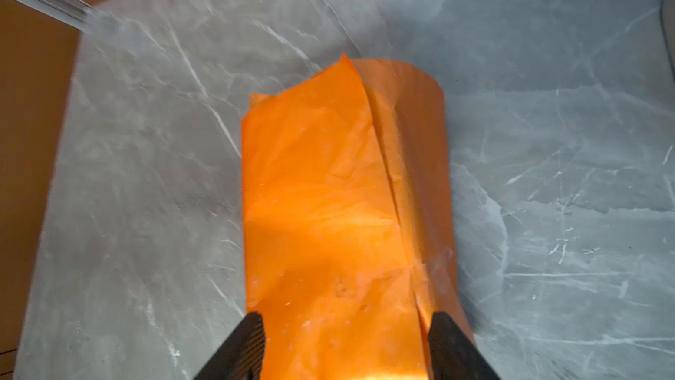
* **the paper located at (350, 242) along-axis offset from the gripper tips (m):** 0.075
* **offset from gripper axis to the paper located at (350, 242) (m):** 0.002 right; 0.032 down
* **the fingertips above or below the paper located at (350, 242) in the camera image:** below
